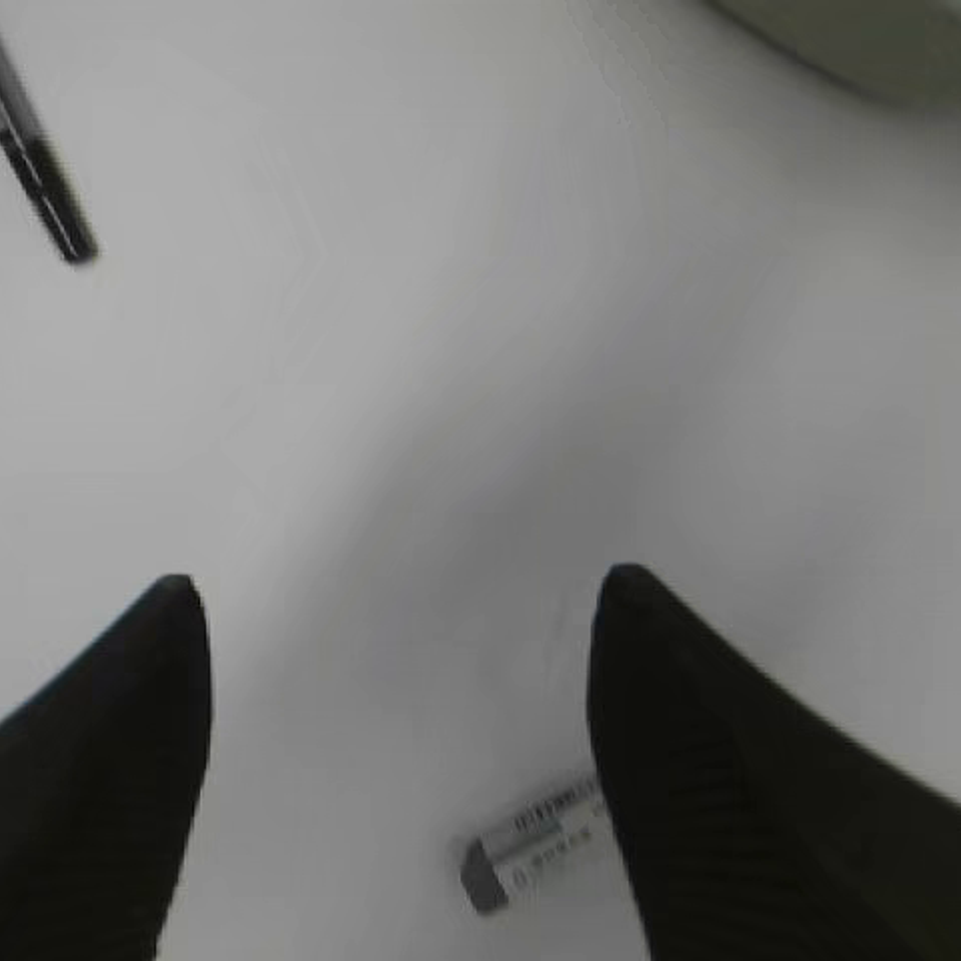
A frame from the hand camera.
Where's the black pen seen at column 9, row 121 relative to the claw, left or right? left
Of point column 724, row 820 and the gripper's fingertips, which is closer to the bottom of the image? point column 724, row 820
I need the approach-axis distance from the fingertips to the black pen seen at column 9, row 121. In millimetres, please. 140
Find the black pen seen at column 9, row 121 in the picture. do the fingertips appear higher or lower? lower
